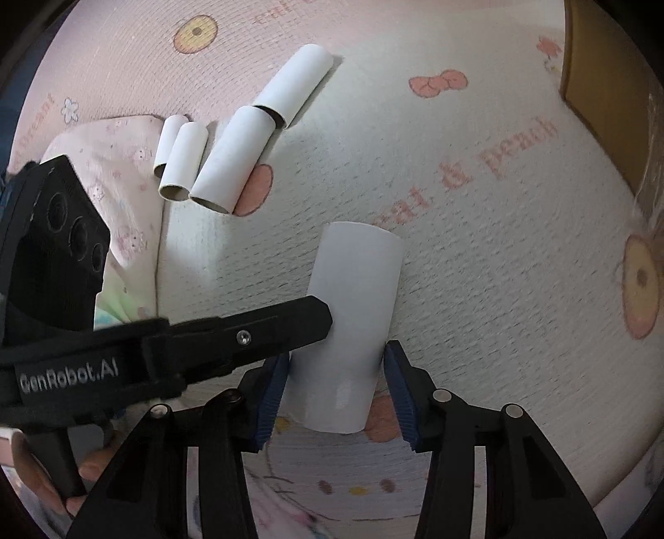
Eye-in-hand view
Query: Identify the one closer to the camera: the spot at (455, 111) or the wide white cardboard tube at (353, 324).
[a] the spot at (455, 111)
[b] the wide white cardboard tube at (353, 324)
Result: b
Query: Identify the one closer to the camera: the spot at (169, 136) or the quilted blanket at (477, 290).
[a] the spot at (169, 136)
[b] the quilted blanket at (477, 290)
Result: b
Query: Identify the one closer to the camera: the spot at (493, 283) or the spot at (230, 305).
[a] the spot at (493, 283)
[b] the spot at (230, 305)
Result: a
